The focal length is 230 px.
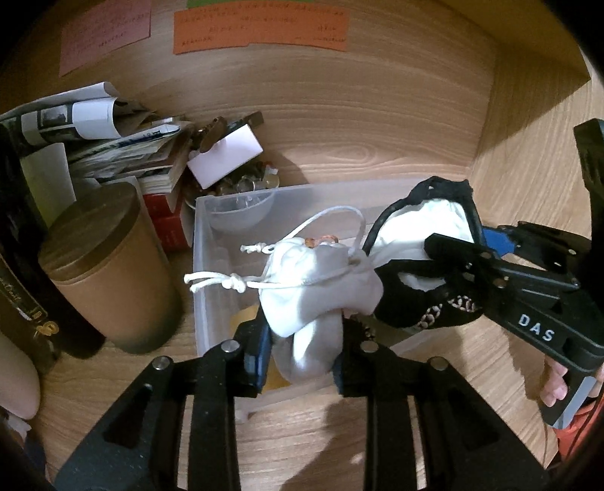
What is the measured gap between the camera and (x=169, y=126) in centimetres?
14.3

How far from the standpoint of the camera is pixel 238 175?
225 millimetres

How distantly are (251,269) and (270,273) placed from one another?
0.418 ft

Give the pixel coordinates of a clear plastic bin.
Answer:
(202,264)

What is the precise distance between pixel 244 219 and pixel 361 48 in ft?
0.835

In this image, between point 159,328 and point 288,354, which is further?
point 159,328

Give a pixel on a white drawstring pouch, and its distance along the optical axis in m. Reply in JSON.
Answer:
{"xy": [317, 287], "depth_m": 0.088}

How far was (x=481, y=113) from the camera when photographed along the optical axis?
11.29 inches

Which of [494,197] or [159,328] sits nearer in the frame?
[159,328]

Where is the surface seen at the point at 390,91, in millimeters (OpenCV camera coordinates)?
(122, -212, 253)

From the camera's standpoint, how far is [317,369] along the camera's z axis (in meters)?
0.082

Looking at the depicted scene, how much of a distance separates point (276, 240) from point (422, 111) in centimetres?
29.6

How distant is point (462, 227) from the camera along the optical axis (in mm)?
134

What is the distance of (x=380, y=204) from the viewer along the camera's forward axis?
0.241 meters

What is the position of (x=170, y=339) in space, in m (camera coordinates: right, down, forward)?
(-0.110, 0.080, 0.161)

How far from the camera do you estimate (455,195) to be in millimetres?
138

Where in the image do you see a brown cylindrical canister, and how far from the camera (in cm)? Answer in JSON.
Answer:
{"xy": [110, 272], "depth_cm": 9.3}

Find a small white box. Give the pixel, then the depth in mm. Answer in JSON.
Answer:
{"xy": [227, 155], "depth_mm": 202}

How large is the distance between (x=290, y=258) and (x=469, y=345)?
19.7cm

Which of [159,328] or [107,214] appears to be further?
[159,328]

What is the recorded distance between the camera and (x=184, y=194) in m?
0.211
